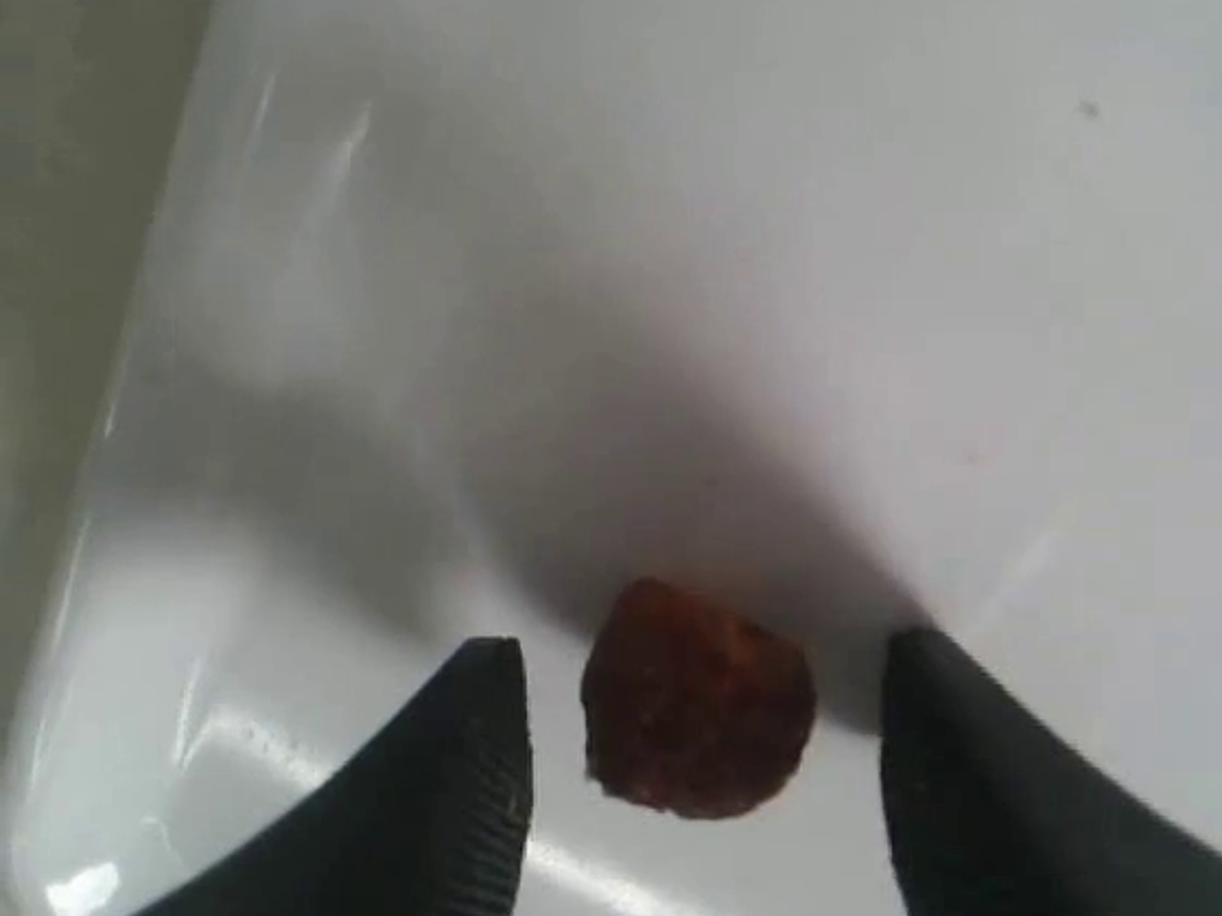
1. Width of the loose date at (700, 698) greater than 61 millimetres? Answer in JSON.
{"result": false}
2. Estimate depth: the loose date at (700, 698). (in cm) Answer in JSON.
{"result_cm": 10.7}
